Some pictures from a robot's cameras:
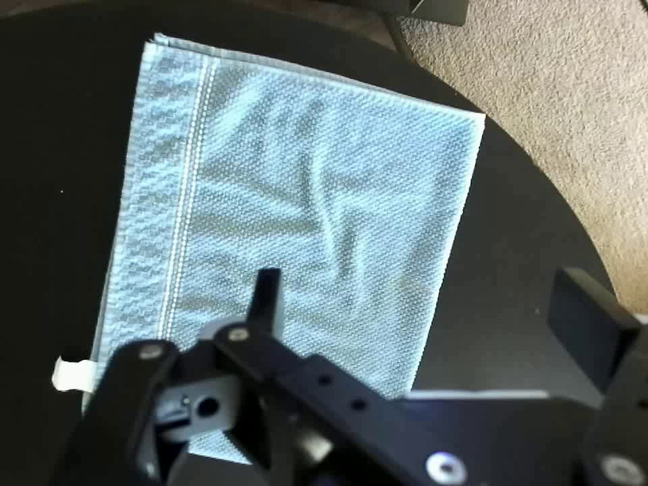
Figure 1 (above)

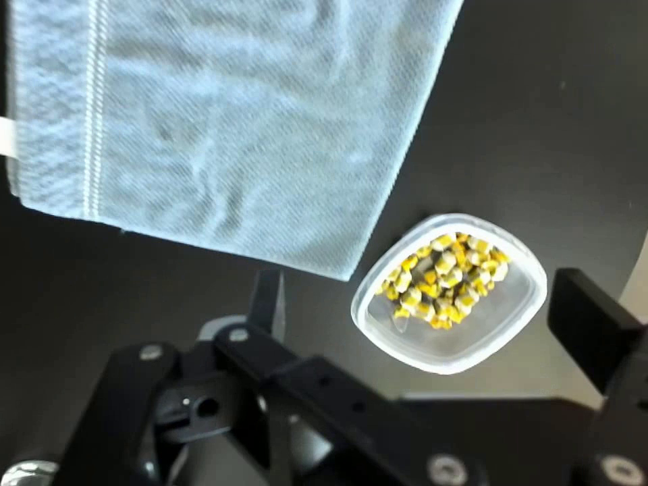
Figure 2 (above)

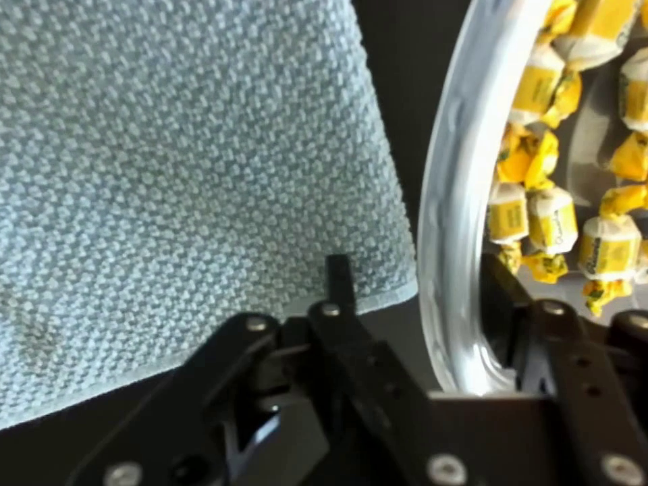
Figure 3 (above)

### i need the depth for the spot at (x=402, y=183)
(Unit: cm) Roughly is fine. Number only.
17

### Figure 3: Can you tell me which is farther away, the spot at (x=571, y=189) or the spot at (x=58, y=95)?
spot at (x=571, y=189)

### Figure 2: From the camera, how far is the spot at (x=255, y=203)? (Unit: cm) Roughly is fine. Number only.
47

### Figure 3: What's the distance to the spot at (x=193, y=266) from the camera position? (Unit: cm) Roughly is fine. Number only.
17

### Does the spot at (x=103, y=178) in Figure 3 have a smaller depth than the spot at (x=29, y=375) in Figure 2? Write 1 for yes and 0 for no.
1

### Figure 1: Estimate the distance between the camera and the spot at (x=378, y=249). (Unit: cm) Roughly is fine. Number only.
52

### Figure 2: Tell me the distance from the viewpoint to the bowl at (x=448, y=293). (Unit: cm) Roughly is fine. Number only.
54

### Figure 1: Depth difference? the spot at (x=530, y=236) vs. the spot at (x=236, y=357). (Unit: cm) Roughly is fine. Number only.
42

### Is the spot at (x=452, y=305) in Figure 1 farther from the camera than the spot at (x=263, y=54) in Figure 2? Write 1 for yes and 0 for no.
1

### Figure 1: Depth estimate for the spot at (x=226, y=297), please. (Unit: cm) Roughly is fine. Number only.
52

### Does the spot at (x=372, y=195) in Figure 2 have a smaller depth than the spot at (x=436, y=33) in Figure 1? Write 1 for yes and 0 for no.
1

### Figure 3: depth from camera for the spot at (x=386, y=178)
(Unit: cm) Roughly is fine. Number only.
16

